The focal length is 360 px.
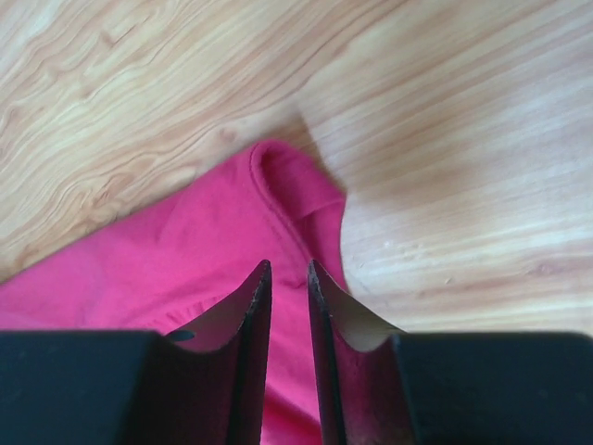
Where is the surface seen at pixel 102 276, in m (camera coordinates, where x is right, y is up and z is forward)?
(-0.139, -0.041, 0.261)

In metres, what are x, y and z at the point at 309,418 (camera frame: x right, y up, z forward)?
(0.011, -0.129, 0.232)

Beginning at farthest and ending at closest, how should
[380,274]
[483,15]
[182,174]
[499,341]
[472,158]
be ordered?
[182,174] > [380,274] > [472,158] > [483,15] > [499,341]

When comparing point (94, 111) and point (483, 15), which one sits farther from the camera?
point (94, 111)

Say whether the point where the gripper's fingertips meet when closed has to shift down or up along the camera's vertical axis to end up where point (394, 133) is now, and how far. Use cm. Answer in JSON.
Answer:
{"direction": "up", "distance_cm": 5.7}

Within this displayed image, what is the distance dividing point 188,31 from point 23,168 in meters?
0.190

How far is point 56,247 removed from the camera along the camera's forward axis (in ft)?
0.977

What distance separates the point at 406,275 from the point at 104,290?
0.219 metres

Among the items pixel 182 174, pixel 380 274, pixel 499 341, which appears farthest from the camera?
pixel 182 174

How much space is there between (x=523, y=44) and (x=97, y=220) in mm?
267

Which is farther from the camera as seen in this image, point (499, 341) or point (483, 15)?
point (483, 15)

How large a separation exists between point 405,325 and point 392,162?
0.091 metres

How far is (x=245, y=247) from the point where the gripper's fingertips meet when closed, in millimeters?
46

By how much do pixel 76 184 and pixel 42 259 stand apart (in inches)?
4.39

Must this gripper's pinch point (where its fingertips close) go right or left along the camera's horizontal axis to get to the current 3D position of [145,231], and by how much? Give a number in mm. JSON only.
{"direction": "left", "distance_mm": 85}

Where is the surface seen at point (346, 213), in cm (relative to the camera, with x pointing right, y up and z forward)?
(2.7, 0.4, 17.8)

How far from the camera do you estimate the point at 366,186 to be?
0.551 ft

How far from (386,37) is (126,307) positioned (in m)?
0.243

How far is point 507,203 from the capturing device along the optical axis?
0.482 ft

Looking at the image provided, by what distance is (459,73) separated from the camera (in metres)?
0.134

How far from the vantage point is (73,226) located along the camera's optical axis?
27.5 centimetres

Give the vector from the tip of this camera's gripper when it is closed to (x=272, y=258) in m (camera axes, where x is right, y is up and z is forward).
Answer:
(-0.009, 0.001, 0.038)

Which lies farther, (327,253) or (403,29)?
(327,253)

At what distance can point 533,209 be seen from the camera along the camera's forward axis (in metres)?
0.144

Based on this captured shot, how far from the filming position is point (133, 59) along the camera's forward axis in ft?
0.617

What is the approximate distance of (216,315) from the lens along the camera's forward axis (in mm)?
90

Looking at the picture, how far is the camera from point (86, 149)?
0.761 ft
